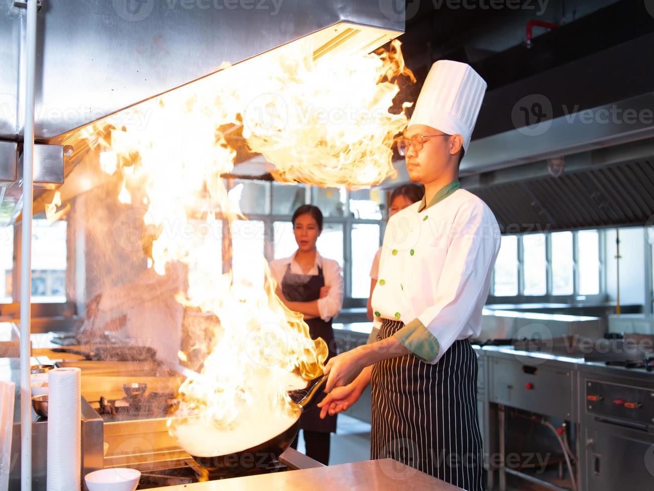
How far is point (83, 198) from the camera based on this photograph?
4.77 meters

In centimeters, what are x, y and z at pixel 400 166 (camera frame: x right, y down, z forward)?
(52, -57, 434)

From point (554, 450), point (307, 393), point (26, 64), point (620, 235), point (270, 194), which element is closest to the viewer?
point (26, 64)

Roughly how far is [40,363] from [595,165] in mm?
3233

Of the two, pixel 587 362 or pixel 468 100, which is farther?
pixel 587 362

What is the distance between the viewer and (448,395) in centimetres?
184

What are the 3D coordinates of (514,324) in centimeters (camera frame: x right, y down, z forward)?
(159, 67, 517)

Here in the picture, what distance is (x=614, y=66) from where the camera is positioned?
2863 millimetres

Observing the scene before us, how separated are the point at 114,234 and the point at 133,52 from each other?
3.29 m

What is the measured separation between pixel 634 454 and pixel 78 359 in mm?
2943

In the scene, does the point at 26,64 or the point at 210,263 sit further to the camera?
the point at 210,263

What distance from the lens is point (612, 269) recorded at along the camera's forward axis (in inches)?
451

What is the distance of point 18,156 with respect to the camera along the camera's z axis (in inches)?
48.0

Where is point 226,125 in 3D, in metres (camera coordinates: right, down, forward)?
(-0.38, -0.46, 2.27)

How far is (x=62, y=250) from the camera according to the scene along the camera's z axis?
7.07 m

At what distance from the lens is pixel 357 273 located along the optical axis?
9585 mm

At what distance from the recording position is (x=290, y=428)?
1.59 m

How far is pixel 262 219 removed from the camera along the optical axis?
875 centimetres

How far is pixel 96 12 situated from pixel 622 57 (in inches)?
97.4

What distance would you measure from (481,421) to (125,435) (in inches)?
126

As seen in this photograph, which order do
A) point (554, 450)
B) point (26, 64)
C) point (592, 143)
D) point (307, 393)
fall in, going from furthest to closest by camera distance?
point (554, 450) > point (592, 143) > point (307, 393) > point (26, 64)

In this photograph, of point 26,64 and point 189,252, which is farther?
point 189,252

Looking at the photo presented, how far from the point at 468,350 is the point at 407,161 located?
0.65 meters
